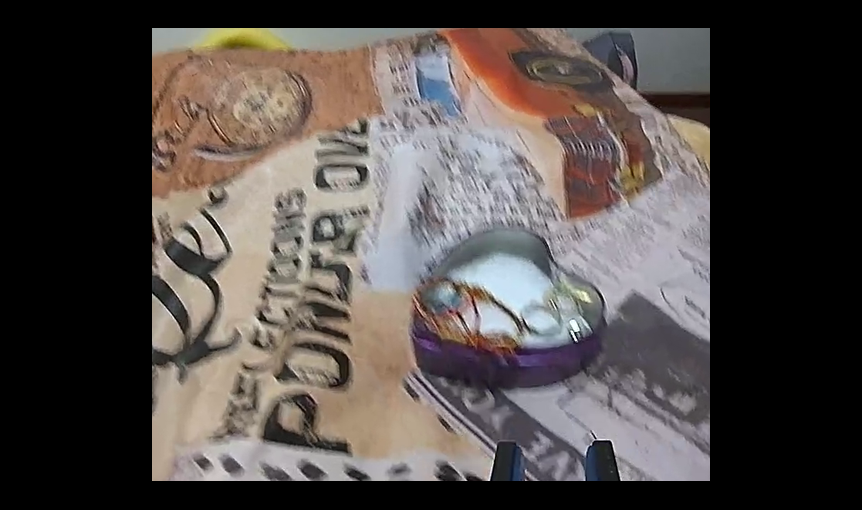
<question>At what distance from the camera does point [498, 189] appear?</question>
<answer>That's 35.0 centimeters.</answer>
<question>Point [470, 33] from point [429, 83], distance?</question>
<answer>Around 15.0 centimeters.</answer>
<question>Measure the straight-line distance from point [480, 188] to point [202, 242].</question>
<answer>Around 20.8 centimeters, point to point.</answer>
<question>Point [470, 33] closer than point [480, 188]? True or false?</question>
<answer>False</answer>
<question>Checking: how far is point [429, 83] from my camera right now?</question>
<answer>Maybe 67.1 centimeters.</answer>
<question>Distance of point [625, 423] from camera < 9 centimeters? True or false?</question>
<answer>False</answer>
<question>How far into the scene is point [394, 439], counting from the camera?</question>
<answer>Depth: 20.8 centimeters.</answer>
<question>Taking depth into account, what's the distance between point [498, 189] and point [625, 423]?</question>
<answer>Just about 19.9 centimeters.</answer>
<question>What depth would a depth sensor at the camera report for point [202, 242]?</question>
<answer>31.6 centimeters from the camera.</answer>
